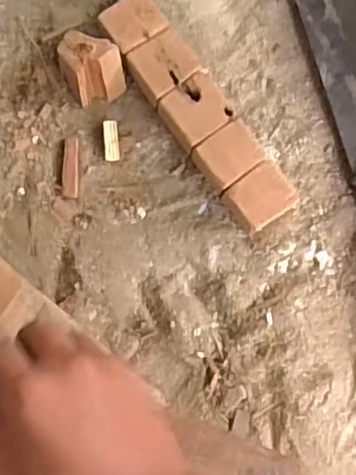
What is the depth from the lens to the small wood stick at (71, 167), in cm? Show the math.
Opposite edges: (70, 136), (70, 198)
Physical size across the view ~ 4.5 cm
Size in the image = 198 - 136 = 62 px
Focal length ~ 630 px
Depth = focal length * physical size / size in the image = 630 * 4.5 / 62 = 45.7 cm
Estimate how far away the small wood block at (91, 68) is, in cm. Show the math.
Opposite edges: (82, 32), (83, 107)
Physical size across the view ~ 5.2 cm
Size in the image = sqrt((83 - 82)**2 + (107 - 32)**2) = 75 px
Depth = focal length * physical size / size in the image = 630 * 5.2 / 75 = 43.7 cm
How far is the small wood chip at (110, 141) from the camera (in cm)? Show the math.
Opposite edges: (109, 120), (112, 162)
Physical size across the view ~ 3.1 cm
Size in the image = sqrt((112 - 109)**2 + (162 - 120)**2) = 42 px
Depth = focal length * physical size / size in the image = 630 * 3.1 / 42 = 46.5 cm
